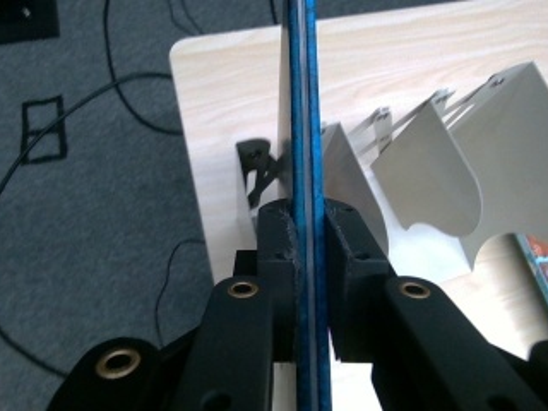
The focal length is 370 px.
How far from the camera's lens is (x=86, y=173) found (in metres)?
1.033

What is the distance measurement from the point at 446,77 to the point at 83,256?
924mm

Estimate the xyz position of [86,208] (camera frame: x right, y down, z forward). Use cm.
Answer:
(-51.0, 0.7, 100.6)

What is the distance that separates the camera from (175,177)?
1.052 metres

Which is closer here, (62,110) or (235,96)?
(235,96)

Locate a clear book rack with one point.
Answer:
[456,161]

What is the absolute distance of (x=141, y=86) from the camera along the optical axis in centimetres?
112.6

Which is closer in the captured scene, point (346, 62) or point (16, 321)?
point (346, 62)

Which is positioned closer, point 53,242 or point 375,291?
point 375,291

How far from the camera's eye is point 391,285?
73 millimetres

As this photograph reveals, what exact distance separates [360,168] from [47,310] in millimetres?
967

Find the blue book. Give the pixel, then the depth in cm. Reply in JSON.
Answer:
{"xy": [303, 129], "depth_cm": 9.6}

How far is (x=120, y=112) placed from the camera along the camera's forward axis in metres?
1.097

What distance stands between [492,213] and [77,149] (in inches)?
41.41

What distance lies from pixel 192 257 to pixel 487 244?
746mm

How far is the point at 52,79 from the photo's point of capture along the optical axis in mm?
1106

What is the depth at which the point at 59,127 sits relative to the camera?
1.065 metres

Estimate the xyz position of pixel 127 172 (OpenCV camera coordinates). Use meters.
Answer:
(-0.413, -0.094, 1.045)

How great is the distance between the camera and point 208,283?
97.6 centimetres
